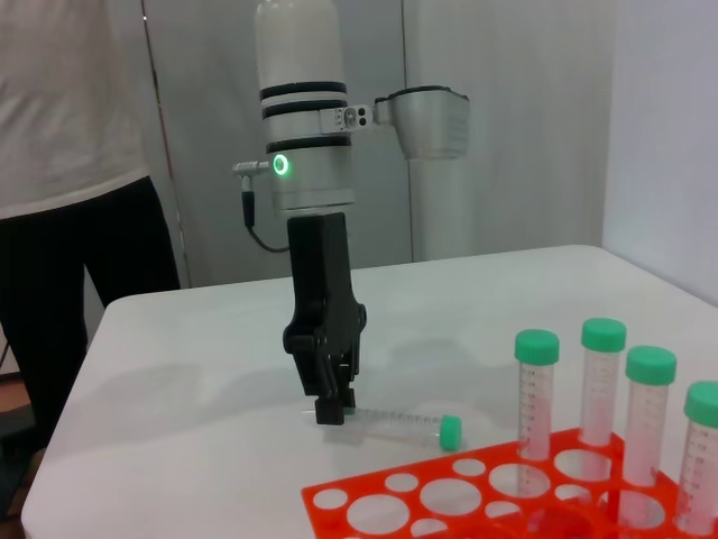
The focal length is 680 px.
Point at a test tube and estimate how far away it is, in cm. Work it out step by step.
Location: (604, 336)
Edges: (602, 446), (603, 319)
Apparent span = √((603 - 602)² + (446 - 319)²) = 127 px
Actual span ≈ 7.3 cm
Depth = focal length × actual span / apparent span = 680 × 7.3 / 127 = 39.1 cm
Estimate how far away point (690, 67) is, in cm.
68.7
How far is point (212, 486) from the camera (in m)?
0.441
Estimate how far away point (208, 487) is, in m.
0.440
